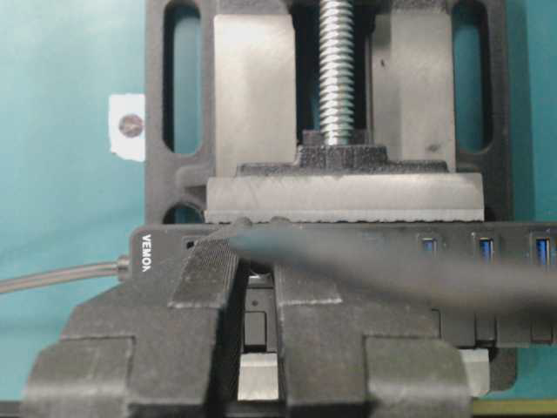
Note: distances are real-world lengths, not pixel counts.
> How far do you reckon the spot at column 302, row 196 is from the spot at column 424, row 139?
The distance of the spot at column 302, row 196 from the spot at column 424, row 139 is about 6.2cm.
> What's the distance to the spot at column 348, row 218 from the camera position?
Looking through the camera, the spot at column 348, row 218 is about 20.3cm away.
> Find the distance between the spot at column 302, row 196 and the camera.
Measured from the camera, the spot at column 302, row 196 is 20.2cm away.
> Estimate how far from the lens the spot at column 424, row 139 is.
Relative to the camera, the spot at column 424, row 139 sits at a depth of 23.0cm.
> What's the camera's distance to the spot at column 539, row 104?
The scene depth at the spot at column 539, row 104 is 26.1cm.
